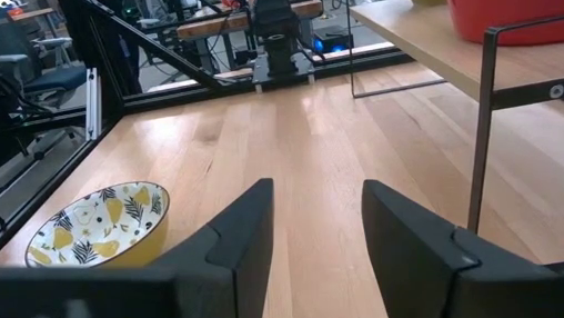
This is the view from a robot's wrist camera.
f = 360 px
Estimate, in the real 3D scene, the distance from the spot at pixel column 164, row 77 to the spot at pixel column 497, row 83. Answer in cm. Answer: about 81.5 centimeters
Looking at this photo, what's the depth of the spot at pixel column 164, row 77 in cm? Answer: about 88.4 centimeters
What depth does the camera see the spot at pixel column 316, row 307 at in cm? Answer: about 27.8 centimeters
Need depth of the spot at pixel column 497, row 83 from the camera. Answer in cm. Answer: about 19.6 centimeters
Which is farther out, the spot at pixel column 203, row 261 or the spot at pixel column 308, row 66? Answer: the spot at pixel column 308, row 66
what's the real distance the spot at pixel column 348, row 246 to the spot at pixel column 203, row 261
Answer in cm. Answer: about 27.9 centimeters
Seen from the camera, which is farther off, the spot at pixel column 348, row 246 or the spot at pixel column 40, row 201? Answer: the spot at pixel column 40, row 201
how far between the spot at pixel column 308, row 66 and the spot at pixel column 316, row 307
Answer in cm. Answer: about 54.9 centimeters
